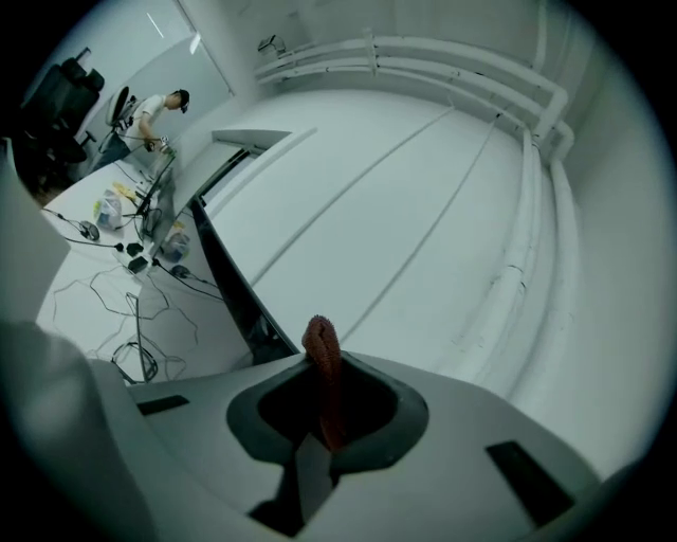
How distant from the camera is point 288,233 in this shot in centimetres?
48.8

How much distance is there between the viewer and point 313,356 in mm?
89

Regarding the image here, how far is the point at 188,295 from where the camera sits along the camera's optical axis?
51.8cm

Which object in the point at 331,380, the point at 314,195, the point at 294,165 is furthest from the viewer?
the point at 294,165

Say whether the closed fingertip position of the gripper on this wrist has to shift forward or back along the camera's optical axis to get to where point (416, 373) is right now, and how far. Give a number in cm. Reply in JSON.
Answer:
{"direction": "back", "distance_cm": 3.0}

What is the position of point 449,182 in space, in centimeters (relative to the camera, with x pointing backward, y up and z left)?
(-44.4, 31.6, -39.3)

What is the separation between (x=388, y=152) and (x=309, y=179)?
342mm

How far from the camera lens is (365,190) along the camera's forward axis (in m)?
0.49

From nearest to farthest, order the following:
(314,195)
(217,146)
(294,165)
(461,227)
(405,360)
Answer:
(405,360), (461,227), (314,195), (294,165), (217,146)

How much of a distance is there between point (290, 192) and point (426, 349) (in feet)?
2.16

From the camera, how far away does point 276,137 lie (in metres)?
0.83

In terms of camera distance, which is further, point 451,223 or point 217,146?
point 217,146

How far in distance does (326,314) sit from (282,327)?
0.12 m

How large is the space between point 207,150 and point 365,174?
247.2 cm

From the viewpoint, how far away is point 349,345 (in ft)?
1.14

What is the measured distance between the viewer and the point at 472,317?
308 millimetres

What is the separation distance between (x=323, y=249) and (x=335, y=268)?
0.231ft

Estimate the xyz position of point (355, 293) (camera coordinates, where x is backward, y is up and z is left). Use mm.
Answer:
(-385, -50, -48)

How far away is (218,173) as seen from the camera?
3.614 feet

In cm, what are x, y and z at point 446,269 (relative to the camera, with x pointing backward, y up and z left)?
(-35.9, 1.0, -28.2)

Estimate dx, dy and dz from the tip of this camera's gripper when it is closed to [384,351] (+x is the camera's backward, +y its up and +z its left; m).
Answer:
(-0.222, -0.123, -0.115)

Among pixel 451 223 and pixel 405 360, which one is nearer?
pixel 405 360

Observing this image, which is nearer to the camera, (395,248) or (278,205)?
(395,248)

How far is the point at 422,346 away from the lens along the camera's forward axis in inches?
12.38

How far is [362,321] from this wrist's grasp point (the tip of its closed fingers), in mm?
270

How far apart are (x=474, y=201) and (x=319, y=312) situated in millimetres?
599

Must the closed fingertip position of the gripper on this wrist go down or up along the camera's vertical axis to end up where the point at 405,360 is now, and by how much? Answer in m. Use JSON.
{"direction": "down", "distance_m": 0.140}
